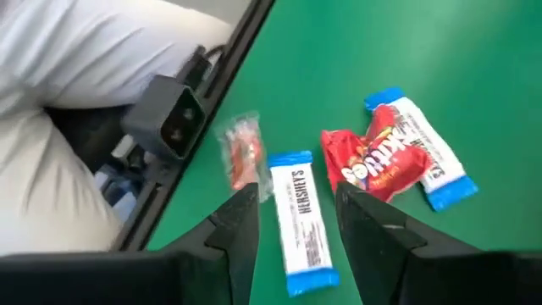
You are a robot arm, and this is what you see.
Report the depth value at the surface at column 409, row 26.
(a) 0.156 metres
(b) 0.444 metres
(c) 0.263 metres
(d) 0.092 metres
c
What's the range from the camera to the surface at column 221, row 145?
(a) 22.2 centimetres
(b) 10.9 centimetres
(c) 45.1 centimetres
a
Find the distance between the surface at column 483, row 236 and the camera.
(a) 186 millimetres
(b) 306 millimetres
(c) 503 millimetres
a
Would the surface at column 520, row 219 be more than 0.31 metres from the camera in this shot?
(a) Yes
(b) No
b
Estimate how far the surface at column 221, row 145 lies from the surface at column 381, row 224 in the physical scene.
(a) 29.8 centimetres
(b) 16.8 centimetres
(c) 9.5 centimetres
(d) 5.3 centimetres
b
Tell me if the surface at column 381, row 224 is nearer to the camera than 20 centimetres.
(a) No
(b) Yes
b
